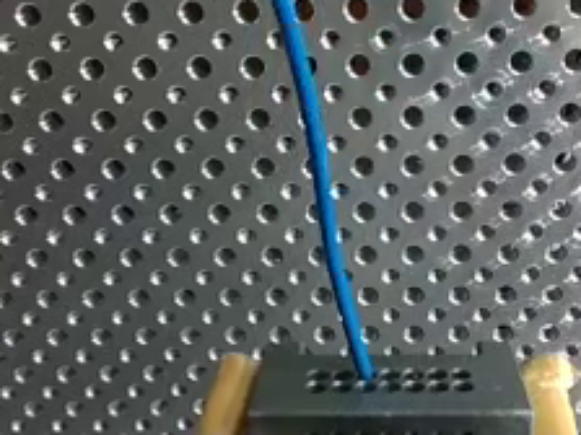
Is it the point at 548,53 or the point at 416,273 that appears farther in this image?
the point at 416,273

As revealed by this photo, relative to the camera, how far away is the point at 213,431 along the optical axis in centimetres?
11.9

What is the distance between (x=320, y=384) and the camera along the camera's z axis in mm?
120

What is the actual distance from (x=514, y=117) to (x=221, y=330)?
15.7cm

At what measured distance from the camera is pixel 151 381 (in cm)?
36.9

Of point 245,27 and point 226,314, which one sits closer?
point 245,27

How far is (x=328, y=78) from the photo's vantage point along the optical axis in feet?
0.985

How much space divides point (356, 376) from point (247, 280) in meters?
0.224

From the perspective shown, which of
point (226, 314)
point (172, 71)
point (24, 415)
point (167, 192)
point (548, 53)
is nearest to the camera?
point (548, 53)

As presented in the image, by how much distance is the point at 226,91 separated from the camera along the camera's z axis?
0.311 meters

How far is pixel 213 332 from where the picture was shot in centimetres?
35.4

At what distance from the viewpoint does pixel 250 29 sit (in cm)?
29.6

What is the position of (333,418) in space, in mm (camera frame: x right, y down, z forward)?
(6, 29, 112)

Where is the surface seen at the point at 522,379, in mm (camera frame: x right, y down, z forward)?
(35, 25, 114)

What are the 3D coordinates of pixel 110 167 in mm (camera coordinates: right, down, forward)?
(-72, -20, 331)

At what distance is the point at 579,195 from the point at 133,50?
0.596ft

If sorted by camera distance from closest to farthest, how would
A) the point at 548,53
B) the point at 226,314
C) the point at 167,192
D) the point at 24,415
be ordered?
the point at 548,53 < the point at 167,192 < the point at 226,314 < the point at 24,415

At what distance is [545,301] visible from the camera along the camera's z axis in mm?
328

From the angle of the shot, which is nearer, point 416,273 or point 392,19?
point 392,19

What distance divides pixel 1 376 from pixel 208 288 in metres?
0.112

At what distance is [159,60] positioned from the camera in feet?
1.003

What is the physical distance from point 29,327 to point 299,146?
15.1 centimetres

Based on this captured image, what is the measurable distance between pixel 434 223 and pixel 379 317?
0.167 ft
